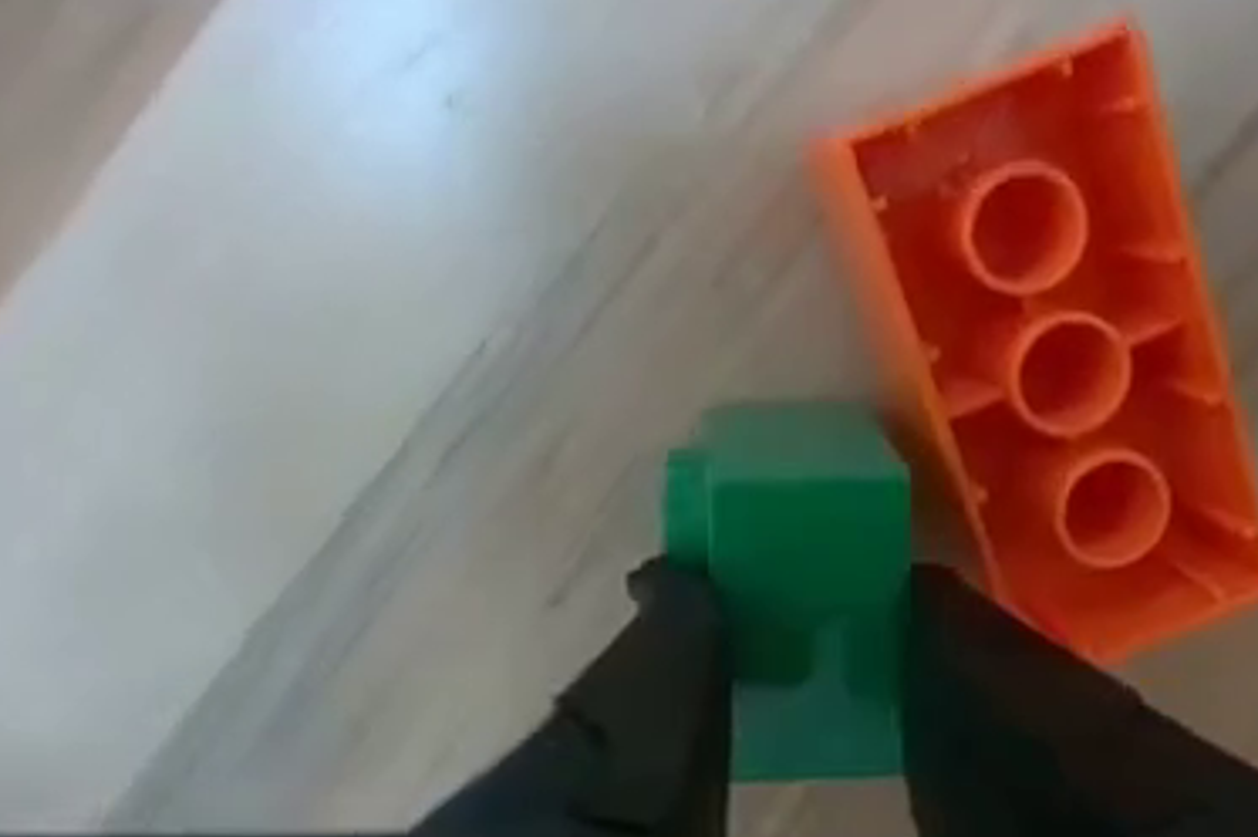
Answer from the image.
- the small orange block at (1006,197) max extent: 6.3 centimeters
- the small orange block at (1006,197) width estimate: 3.3 centimeters
